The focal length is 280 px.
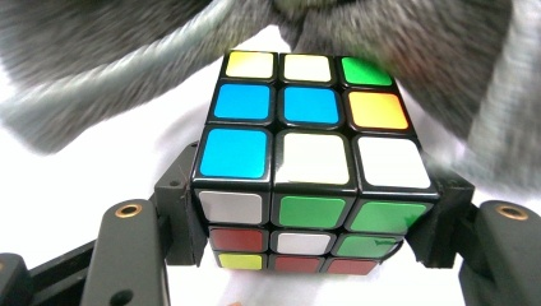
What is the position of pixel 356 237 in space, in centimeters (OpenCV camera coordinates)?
(2.5, 2.5, 8.1)

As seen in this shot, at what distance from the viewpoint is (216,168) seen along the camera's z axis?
0.225ft

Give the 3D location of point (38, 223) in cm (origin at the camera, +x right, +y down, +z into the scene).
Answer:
(-10.3, 3.1, 12.3)

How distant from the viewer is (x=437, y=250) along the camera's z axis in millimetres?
72

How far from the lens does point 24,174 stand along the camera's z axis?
0.135 m

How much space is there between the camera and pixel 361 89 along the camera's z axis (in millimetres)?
92

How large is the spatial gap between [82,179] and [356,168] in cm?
13.3

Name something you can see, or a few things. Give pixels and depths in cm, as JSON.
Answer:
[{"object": "colour puzzle cube", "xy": [306, 158], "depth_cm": 7.2}]

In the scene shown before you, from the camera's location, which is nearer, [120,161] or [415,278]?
[415,278]

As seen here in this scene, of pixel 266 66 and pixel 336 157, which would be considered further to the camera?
pixel 266 66

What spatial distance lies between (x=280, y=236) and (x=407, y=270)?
0.237 ft

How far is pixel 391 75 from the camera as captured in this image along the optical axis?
9.8 cm

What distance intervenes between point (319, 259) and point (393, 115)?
2.05 inches

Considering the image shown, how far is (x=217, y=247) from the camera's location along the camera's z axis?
0.088 m

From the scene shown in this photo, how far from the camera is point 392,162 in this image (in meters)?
0.073

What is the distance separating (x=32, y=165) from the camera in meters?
0.138

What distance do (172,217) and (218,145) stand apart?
0.022 m

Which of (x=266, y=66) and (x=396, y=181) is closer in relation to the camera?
(x=396, y=181)
